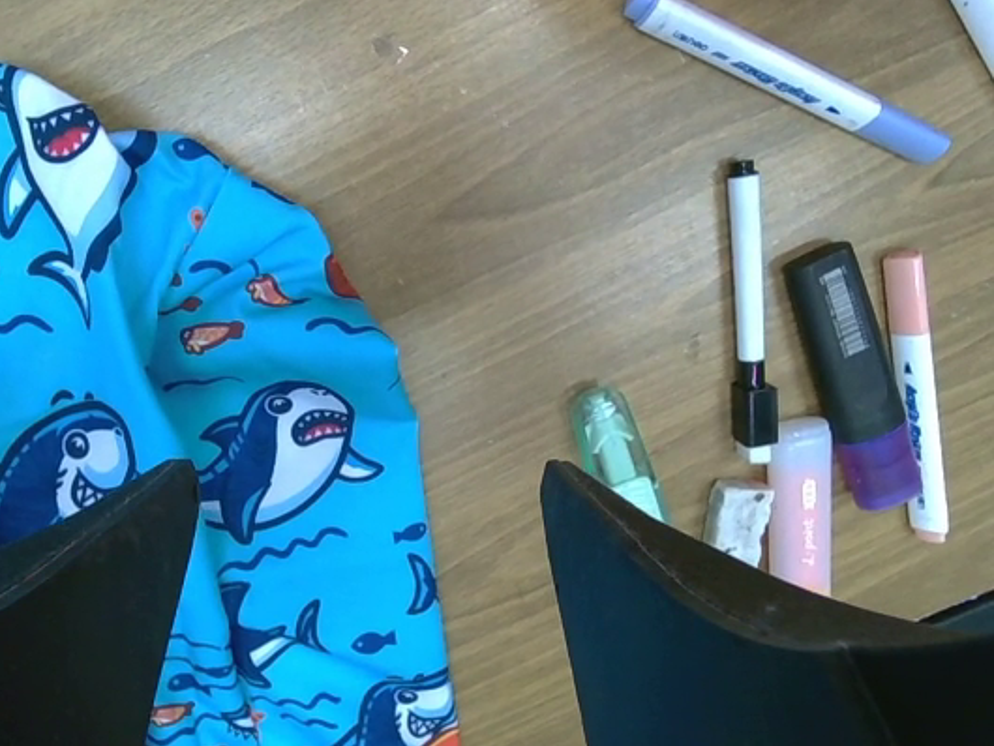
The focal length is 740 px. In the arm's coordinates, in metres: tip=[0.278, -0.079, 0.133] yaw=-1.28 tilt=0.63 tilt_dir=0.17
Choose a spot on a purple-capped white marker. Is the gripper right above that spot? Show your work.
Purple-capped white marker: at (666, 17)
Where the gripper would land: (356, 381)
Error right in the picture ≈ 0.101 m
Error up in the picture ≈ 0.110 m
Picture right, in the arm's axes = (cos(yaw), sin(yaw)) = (cos(-1.28), sin(-1.28)) = (0.287, -0.958)
Picture up, in the arm's axes = (-sin(yaw), cos(yaw)) = (0.958, 0.287)
Move = error right × picture right + error up × picture up = 0.101 × (0.287, -0.958) + 0.110 × (0.958, 0.287) = (0.134, -0.065) m
Target = tip + move = (0.278, -0.079) + (0.134, -0.065) = (0.412, -0.144) m
Distance to move = √(0.134² + (-0.065)²) = 0.149 m
Lined up (within 0.02 m)? 0.149 ≥ 0.02, so no
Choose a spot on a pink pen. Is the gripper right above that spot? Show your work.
Pink pen: at (799, 469)
Where the gripper would land: (356, 381)
Error right in the picture ≈ 0.169 m
Error up in the picture ≈ -0.046 m
Picture right, in the arm's axes = (cos(yaw), sin(yaw)) = (cos(-1.28), sin(-1.28)) = (0.287, -0.958)
Picture up, in the arm's axes = (-sin(yaw), cos(yaw)) = (0.958, 0.287)
Move = error right × picture right + error up × picture up = 0.169 × (0.287, -0.958) + (-0.046) × (0.958, 0.287) = (0.004, -0.175) m
Target = tip + move = (0.278, -0.079) + (0.004, -0.175) = (0.282, -0.254) m
Distance to move = √(0.004² + (-0.175)²) = 0.175 m
Lined up (within 0.02 m)? 0.175 ≥ 0.02, so no
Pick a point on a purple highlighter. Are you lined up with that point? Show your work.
Purple highlighter: at (826, 282)
Where the gripper would land: (356, 381)
Error right in the picture ≈ 0.167 m
Error up in the picture ≈ 0.025 m
Picture right, in the arm's axes = (cos(yaw), sin(yaw)) = (cos(-1.28), sin(-1.28)) = (0.287, -0.958)
Picture up, in the arm's axes = (-sin(yaw), cos(yaw)) = (0.958, 0.287)
Move = error right × picture right + error up × picture up = 0.167 × (0.287, -0.958) + 0.025 × (0.958, 0.287) = (0.072, -0.153) m
Target = tip + move = (0.278, -0.079) + (0.072, -0.153) = (0.350, -0.232) m
Distance to move = √(0.072² + (-0.153)²) = 0.169 m
Lined up (within 0.02 m)? 0.169 ≥ 0.02, so no
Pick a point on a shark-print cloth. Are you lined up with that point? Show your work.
Shark-print cloth: at (49, 304)
Where the gripper would land: (356, 381)
Error right in the picture ≈ -0.090 m
Error up in the picture ≈ 0.026 m
Picture right, in the arm's axes = (cos(yaw), sin(yaw)) = (cos(-1.28), sin(-1.28)) = (0.287, -0.958)
Picture up, in the arm's axes = (-sin(yaw), cos(yaw)) = (0.958, 0.287)
Move = error right × picture right + error up × picture up = -0.090 × (0.287, -0.958) + 0.026 × (0.958, 0.287) = (-0.001, 0.094) m
Target = tip + move = (0.278, -0.079) + (-0.001, 0.094) = (0.277, 0.015) m
Distance to move = √((-0.001)² + 0.094²) = 0.094 m
Lined up (within 0.02 m)? 0.094 ≥ 0.02, so no
